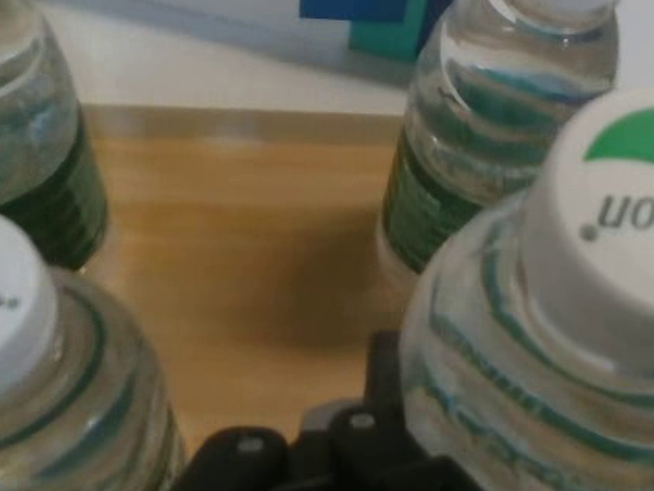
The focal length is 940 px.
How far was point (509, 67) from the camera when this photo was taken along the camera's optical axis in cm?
24.8

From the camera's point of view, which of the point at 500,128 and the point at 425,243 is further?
the point at 425,243

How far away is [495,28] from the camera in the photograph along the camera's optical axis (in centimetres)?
24.4

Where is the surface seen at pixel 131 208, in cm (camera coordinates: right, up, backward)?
(-8.0, 1.5, -38.7)

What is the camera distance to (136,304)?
0.367 metres

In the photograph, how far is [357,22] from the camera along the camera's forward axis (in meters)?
0.419

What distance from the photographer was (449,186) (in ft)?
0.946

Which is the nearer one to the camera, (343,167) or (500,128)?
(500,128)

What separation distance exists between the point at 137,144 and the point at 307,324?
109 mm

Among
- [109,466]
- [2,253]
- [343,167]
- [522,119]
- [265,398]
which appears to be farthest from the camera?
[343,167]

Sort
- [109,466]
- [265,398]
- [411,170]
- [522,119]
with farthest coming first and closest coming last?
[265,398], [411,170], [522,119], [109,466]

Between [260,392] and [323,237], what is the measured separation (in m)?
0.069

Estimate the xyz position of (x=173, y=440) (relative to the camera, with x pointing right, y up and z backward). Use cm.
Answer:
(-4.2, -5.3, -26.2)

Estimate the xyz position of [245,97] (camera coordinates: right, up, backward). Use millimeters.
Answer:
(-37, 66, -420)

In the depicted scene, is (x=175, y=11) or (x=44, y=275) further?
(x=175, y=11)

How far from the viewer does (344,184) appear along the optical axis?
398mm

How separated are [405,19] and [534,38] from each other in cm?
17.6

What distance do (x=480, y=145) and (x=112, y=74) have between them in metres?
0.213

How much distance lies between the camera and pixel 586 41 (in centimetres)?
24.1

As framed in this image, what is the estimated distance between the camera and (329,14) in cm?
41.8

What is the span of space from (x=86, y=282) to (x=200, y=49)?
230mm

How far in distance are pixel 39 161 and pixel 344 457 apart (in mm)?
178

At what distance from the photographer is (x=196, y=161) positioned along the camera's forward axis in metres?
0.399
